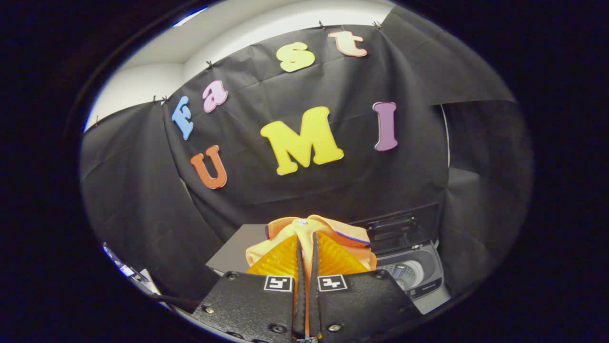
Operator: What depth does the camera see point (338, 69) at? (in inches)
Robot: 23.1 in from the camera.
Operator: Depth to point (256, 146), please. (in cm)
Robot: 79.0 cm, roughly.
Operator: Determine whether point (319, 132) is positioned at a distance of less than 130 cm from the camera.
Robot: yes
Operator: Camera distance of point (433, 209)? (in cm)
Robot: Close to 40.2 cm.
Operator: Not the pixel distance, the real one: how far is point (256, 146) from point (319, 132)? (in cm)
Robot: I'd say 34.8 cm.
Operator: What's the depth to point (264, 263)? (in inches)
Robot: 3.3 in from the camera.
